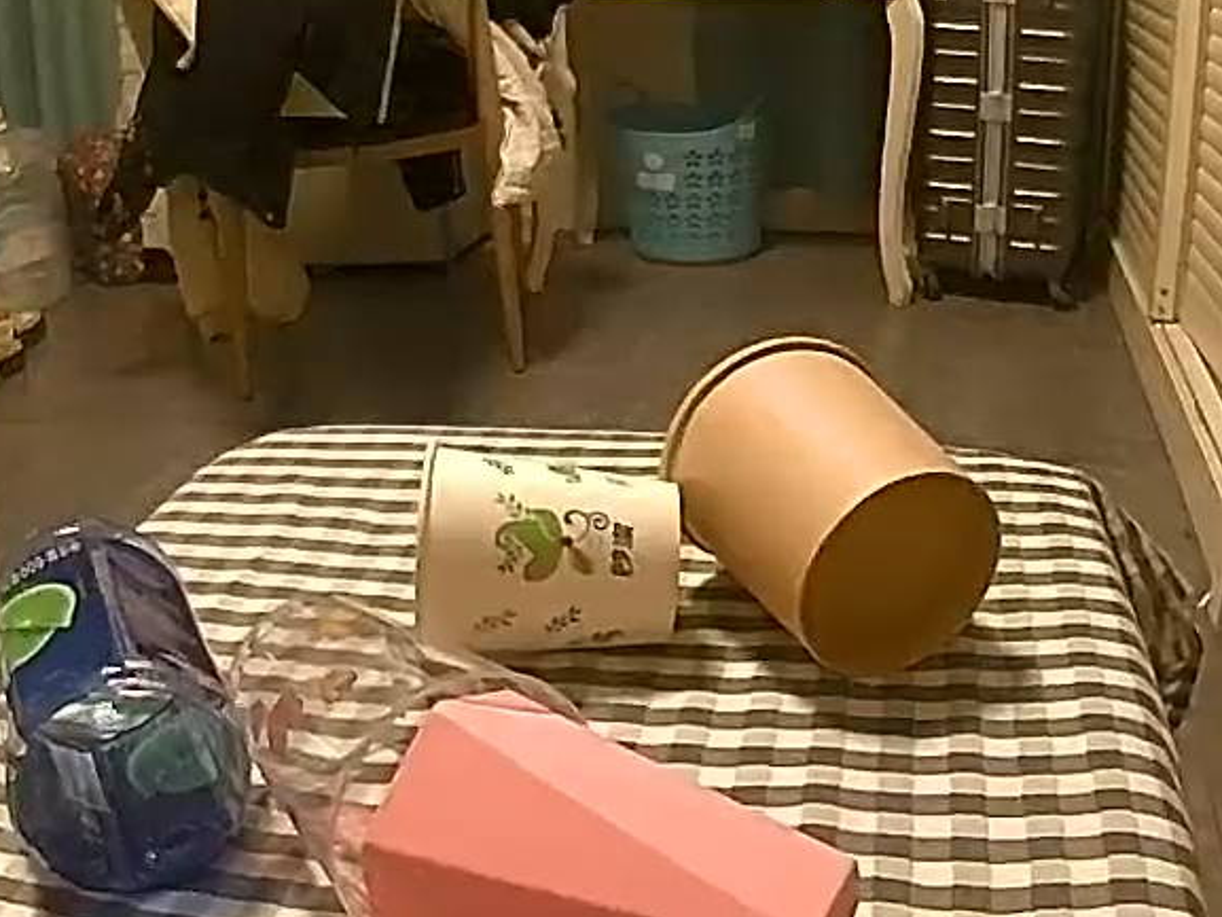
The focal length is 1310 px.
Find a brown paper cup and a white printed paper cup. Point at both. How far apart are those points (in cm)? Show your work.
Brown paper cup: pixel (839, 500), depth ≈ 38.2 cm
White printed paper cup: pixel (551, 547), depth ≈ 39.5 cm
Offset in the image plane ≈ 8.8 cm
Depth offset = 39.5 - 38.2 = 1.3 cm
Total distance = √(offset in the image plane² + depth offset²) = √(8.8² + 1.3²) = 8.9 cm
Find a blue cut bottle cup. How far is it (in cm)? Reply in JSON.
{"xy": [117, 712], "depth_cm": 29.3}
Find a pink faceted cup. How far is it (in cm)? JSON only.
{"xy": [604, 882], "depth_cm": 25.7}
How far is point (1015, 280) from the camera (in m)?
2.470
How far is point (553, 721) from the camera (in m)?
0.292
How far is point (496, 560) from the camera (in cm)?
39.1
